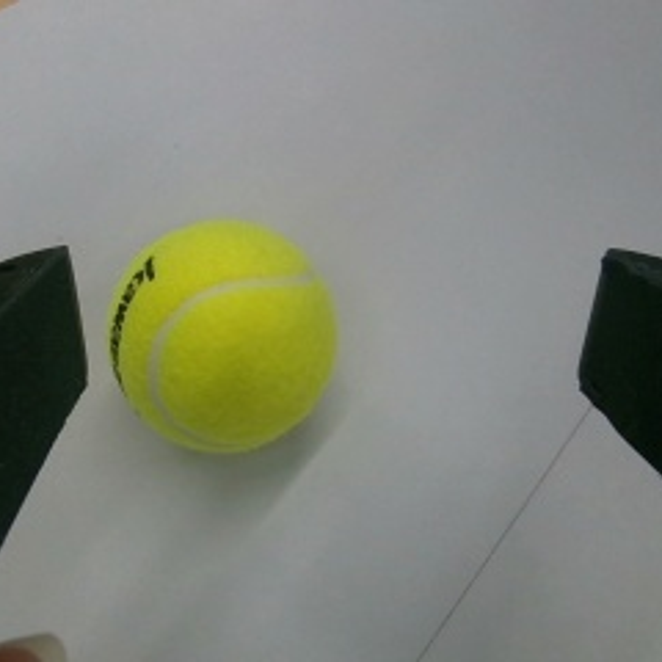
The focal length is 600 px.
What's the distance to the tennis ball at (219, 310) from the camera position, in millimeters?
Close to 147 millimeters.
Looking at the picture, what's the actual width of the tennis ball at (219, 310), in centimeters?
The tennis ball at (219, 310): about 6.0 centimeters.
